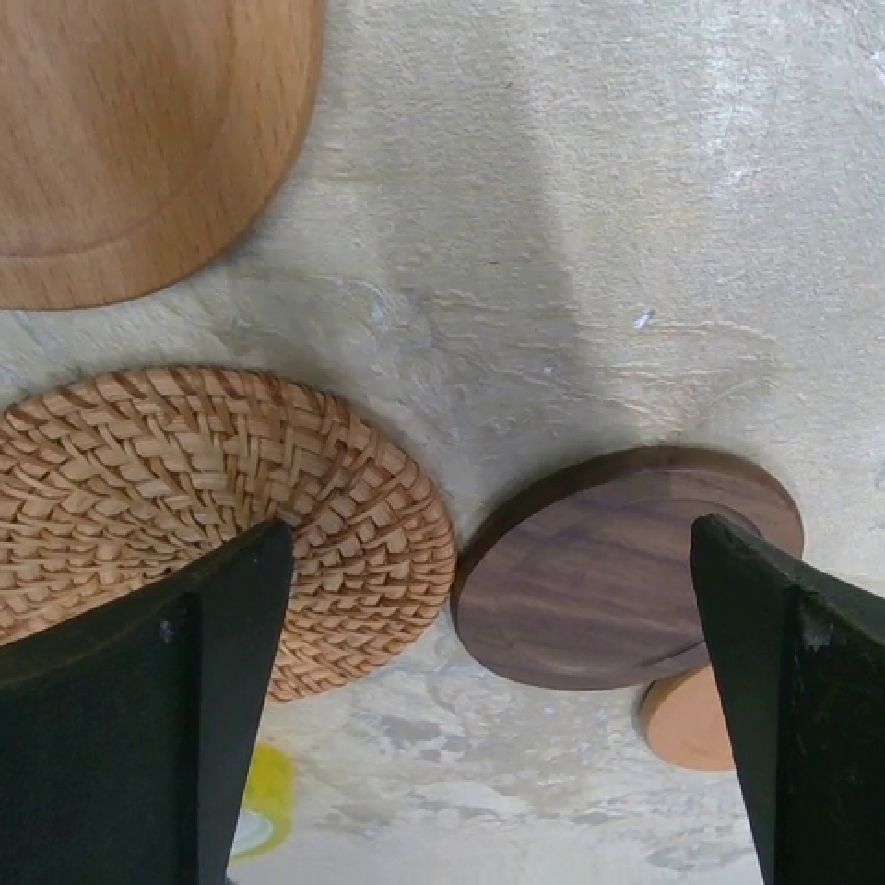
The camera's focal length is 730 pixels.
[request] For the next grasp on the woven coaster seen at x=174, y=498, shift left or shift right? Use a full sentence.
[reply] To bring the tool in line with the woven coaster seen at x=174, y=498, nudge it left.
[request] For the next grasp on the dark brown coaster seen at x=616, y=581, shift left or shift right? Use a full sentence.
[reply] To bring the tool in line with the dark brown coaster seen at x=616, y=581, nudge it right.
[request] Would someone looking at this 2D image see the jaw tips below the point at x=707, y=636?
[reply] No.
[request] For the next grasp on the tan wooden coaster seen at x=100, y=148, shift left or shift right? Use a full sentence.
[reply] To bring the tool in line with the tan wooden coaster seen at x=100, y=148, nudge it left.
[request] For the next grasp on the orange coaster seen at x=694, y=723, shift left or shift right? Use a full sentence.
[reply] To bring the tool in line with the orange coaster seen at x=694, y=723, nudge it right.
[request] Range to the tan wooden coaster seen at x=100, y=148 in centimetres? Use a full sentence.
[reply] Judging by eye, the tan wooden coaster seen at x=100, y=148 is 9.7 centimeters from the camera.
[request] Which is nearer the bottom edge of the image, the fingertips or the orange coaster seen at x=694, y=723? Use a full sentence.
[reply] The orange coaster seen at x=694, y=723 is closer to the bottom edge than the fingertips.
